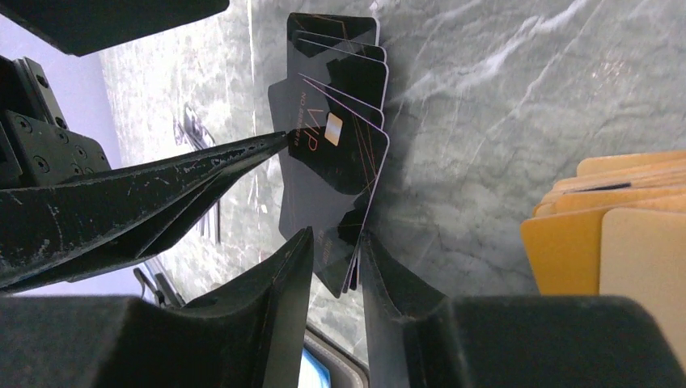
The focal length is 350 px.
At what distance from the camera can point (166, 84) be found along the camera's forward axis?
1.049ft

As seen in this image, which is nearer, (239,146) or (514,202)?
(514,202)

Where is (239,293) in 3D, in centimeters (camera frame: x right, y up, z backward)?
(-2.5, -2.3, -8.1)

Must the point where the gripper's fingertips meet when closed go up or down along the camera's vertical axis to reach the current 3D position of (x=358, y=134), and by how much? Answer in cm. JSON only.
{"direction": "up", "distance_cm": 4.0}

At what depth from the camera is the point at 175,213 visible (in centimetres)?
14.0

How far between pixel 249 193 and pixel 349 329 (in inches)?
4.38

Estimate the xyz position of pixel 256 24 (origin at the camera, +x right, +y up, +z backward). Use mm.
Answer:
(-48, 87, -181)

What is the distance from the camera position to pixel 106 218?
0.332ft

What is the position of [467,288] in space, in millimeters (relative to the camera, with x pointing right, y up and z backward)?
(40, -33, -120)

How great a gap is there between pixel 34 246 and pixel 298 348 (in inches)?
2.91

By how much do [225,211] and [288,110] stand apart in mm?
147

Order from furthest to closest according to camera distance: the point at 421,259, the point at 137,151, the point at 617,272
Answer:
the point at 137,151 → the point at 421,259 → the point at 617,272

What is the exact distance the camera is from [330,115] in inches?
5.38

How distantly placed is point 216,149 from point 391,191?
0.227 feet

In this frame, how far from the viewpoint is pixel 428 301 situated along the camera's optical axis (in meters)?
0.075

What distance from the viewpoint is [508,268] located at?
10.7 cm

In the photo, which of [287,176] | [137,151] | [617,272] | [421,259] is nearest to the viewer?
[617,272]

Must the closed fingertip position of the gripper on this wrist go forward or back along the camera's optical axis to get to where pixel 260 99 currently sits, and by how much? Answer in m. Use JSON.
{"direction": "forward", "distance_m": 0.046}

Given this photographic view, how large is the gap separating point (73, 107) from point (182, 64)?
433 millimetres

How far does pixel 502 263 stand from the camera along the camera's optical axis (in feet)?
0.353

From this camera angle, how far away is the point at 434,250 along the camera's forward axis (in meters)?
0.127

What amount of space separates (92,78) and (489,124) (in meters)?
0.677

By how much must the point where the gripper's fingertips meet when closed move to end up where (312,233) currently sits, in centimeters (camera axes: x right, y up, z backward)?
(-1.0, 0.1, -0.2)

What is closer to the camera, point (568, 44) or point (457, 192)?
point (568, 44)

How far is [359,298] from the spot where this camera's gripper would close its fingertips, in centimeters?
3.9

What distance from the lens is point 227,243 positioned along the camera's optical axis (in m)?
0.293

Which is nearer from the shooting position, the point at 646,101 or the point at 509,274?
the point at 646,101
